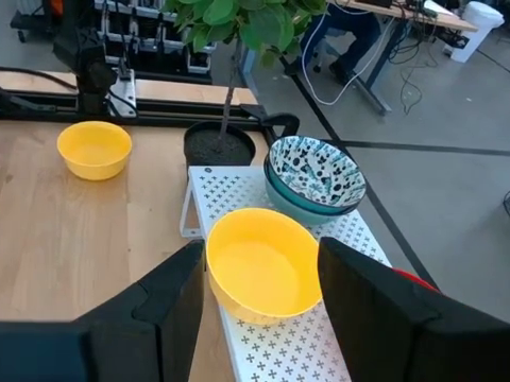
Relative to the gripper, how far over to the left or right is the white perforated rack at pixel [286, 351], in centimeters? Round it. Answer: Right: 4 centimeters
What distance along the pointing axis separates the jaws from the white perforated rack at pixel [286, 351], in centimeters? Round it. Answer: 15 centimeters
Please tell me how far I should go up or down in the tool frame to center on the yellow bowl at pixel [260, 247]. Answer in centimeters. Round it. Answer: Down: 13 centimeters
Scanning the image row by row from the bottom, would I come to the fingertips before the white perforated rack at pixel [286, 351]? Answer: No
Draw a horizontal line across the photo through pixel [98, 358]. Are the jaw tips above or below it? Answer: Above
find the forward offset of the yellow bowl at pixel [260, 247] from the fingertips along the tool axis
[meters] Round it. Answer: 0.24 meters
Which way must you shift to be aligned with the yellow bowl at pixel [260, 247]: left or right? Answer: Right
